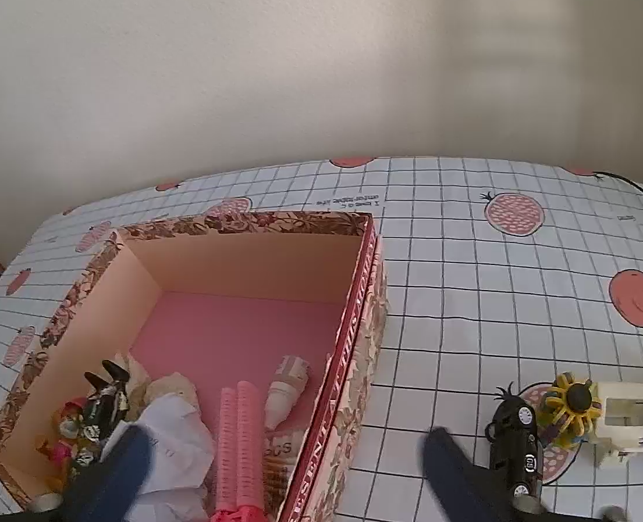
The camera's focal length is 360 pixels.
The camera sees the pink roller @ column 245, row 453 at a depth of 176mm.
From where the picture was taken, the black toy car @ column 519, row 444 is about 151mm away.
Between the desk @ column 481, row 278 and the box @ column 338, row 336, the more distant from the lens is the desk.
